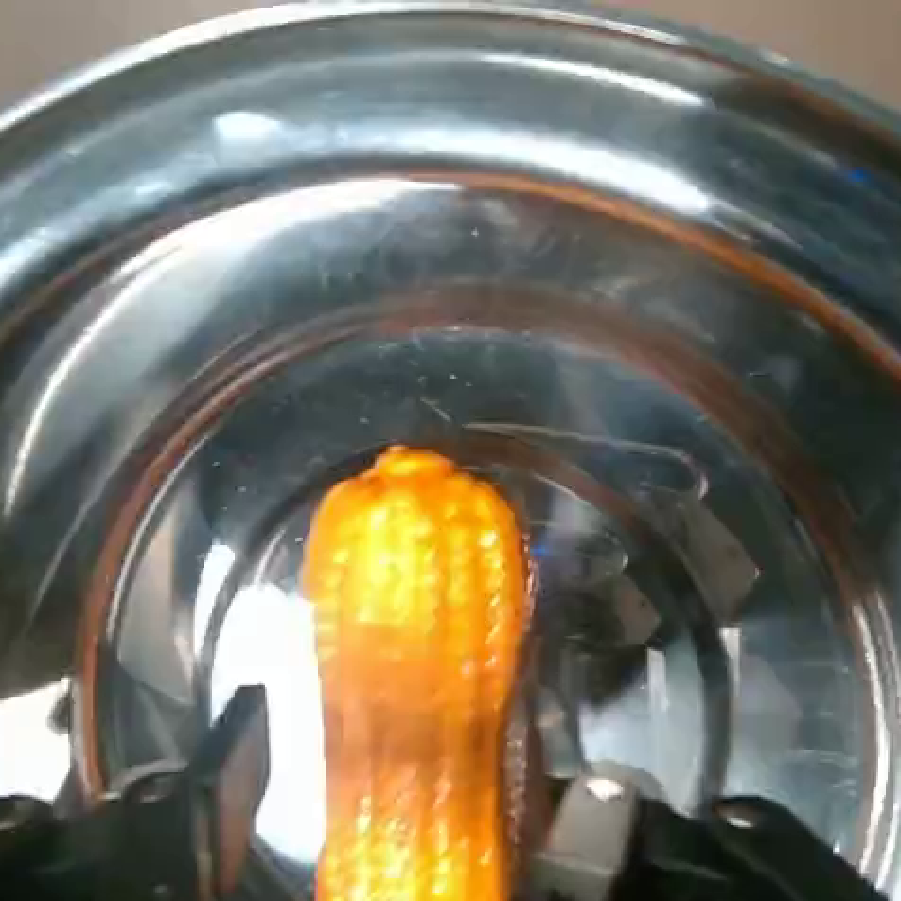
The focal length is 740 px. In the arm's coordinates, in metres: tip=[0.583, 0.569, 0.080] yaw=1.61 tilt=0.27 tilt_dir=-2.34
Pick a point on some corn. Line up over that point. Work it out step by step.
Corn: pixel (411, 646)
Spot straight below the gripper: (440, 673)
Gap right in the image ≈ -0.007 m
Gap up in the image ≈ 0.008 m
Image right, in the arm's axes = (cos(yaw), sin(yaw)) = (cos(1.61), sin(1.61)) = (-0.039, 0.999)
Image up, in the arm's axes = (-sin(yaw), cos(yaw)) = (-0.999, -0.039)
Move = gap right · image right + gap up · image up = -0.007 · (-0.039, 0.999) + 0.008 · (-0.999, -0.039) = (-0.008, -0.007) m
Goal = tip + move = (0.583, 0.569) + (-0.008, -0.007) = (0.575, 0.562) m
Length of the move = √((-0.008)² + (-0.007)²) = 0.011 m
Already lined up (within 0.02 m)? 0.011 < 0.02, so yes
